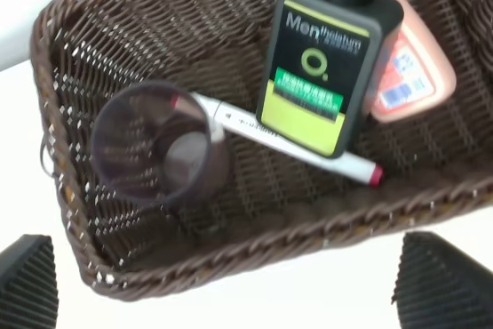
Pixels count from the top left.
Input: Compute the distance between the fingertips and the cup.
Output: Around 280 mm
Input: What forward advance puts the fingertips level with the dark pump bottle at (336, 27)?
Output: Around 182 mm
Input: the move, not forward, that aims the claw at the dark pump bottle at (336, 27)?
Output: 63 mm right / 8 mm up
